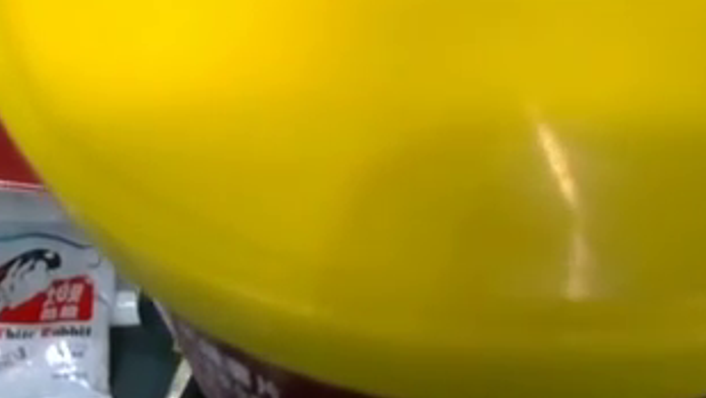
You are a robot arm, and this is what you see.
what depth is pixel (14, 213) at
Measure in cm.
That's 72.7 centimetres.
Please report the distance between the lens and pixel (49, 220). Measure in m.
It's roughly 0.727 metres from the lens.
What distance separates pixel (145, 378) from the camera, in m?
0.675 metres or so.
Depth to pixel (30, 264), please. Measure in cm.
Estimated at 69.9 centimetres.
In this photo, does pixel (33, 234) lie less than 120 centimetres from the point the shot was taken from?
Yes.
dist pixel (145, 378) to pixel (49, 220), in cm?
About 18.2 centimetres, straight-line.
